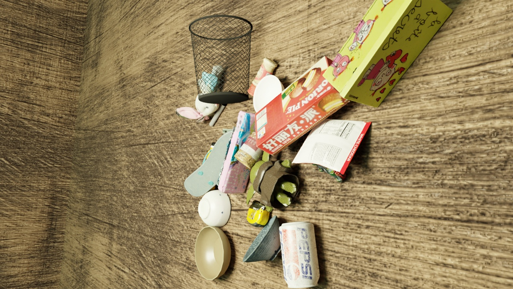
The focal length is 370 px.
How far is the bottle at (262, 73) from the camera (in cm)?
101.1
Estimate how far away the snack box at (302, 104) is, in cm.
84.5
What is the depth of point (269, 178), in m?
0.869
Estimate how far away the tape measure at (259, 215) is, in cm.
96.5
